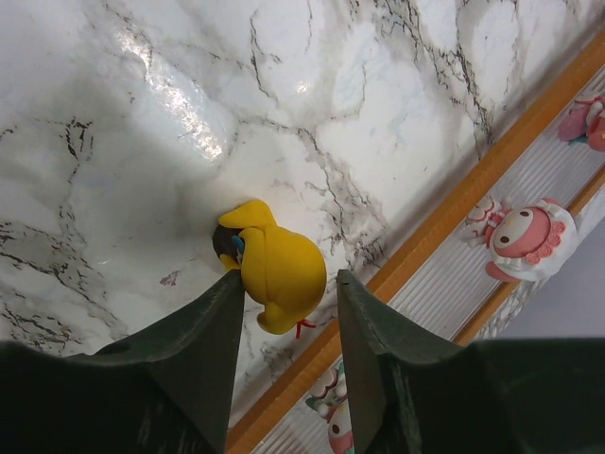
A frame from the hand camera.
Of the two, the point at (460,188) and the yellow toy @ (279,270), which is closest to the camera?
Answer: the yellow toy @ (279,270)
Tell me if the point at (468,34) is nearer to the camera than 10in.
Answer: yep
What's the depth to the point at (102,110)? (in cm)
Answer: around 12.1cm
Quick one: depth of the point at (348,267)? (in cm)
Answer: around 23.4cm
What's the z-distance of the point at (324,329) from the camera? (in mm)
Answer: around 220mm
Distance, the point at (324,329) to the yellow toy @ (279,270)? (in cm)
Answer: around 9.6cm
